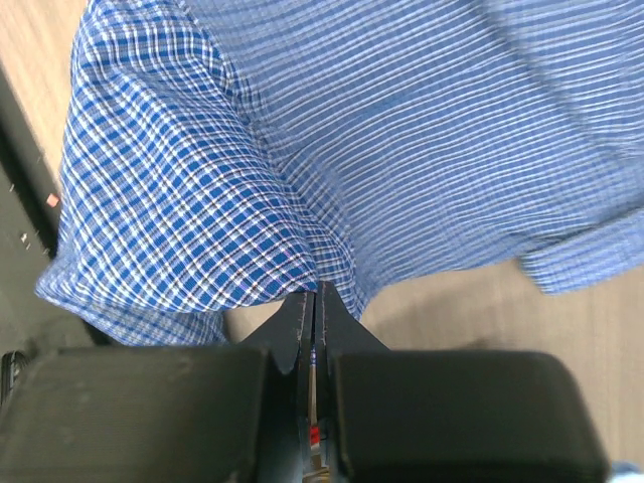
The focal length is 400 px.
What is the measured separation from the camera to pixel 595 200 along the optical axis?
28.3 centimetres

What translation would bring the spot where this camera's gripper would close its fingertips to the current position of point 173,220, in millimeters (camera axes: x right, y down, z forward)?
(-57, -26, 8)

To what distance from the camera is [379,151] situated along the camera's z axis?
0.27 m

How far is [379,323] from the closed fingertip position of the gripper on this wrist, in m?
0.18

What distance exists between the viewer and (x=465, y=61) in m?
0.25

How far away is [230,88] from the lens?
0.22 m

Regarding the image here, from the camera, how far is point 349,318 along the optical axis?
101 millimetres

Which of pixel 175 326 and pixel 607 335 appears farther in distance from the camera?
pixel 607 335

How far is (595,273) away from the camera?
0.925 feet

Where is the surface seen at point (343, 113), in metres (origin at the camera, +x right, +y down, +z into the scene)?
(0.013, -0.083, 0.255)

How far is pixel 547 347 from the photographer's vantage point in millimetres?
342

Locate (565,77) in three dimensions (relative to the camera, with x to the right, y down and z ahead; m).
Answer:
(0.157, -0.106, 0.254)

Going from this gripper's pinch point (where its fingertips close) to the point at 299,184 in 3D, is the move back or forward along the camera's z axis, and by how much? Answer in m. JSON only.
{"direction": "forward", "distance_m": 0.102}

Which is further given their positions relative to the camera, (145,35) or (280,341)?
(145,35)

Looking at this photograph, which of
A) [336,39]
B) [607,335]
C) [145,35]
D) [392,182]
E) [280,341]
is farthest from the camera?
[607,335]

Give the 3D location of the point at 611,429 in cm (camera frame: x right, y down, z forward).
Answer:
(28.1, 18.4, 38.1)

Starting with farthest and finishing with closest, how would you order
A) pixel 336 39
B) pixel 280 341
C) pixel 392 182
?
pixel 392 182 > pixel 336 39 > pixel 280 341

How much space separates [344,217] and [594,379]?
29.3cm

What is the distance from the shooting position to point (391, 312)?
0.31 metres

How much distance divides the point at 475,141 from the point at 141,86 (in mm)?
207

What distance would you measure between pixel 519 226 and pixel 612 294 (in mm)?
128

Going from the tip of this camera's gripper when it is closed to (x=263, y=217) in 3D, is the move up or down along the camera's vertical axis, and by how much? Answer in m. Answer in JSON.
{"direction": "up", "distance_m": 0.027}

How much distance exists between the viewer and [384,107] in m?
0.26

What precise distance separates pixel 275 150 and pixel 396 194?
8.9cm

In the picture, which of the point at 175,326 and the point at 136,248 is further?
the point at 175,326

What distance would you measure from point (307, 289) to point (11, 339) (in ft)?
0.86

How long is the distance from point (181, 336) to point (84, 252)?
10.2 centimetres
